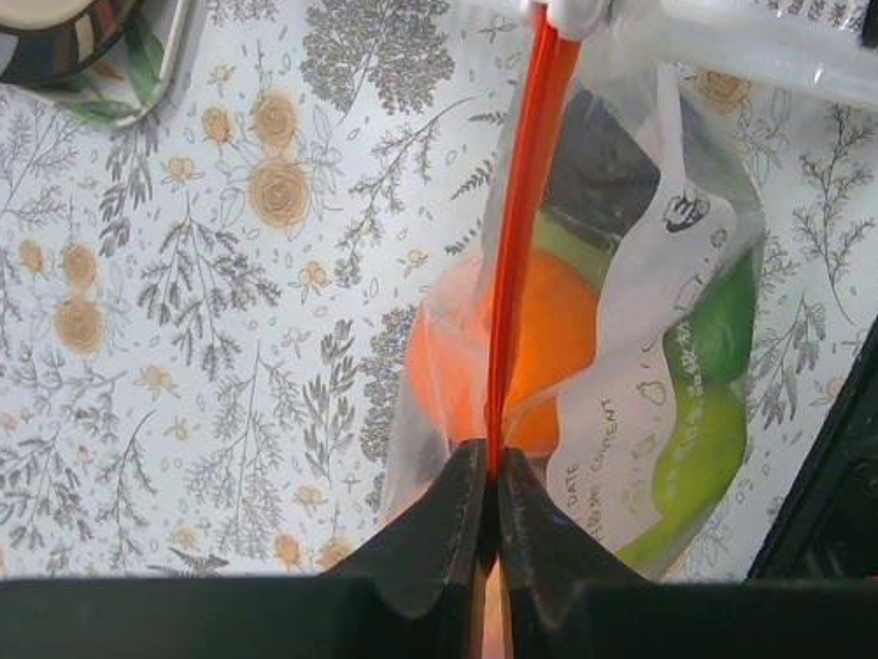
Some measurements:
- Starting at the green apple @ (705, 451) and applying the offset to the orange @ (533, 410) twice, on which side of the orange @ (533, 410) do you land, left or right?
- Left.
- Suppose a coordinate system puts the green apple at a higher x than the orange @ (533, 410). Toward which image side, left or right, does x increase?
- Right.
- A puck slides from the white lattice basket @ (770, 16) horizontally toward the right border of the image. Will it go over the image's central vertical line?
- No.
- Counting pixel columns from the left edge, does the white lattice basket @ (770, 16) come before the middle column?
- No.
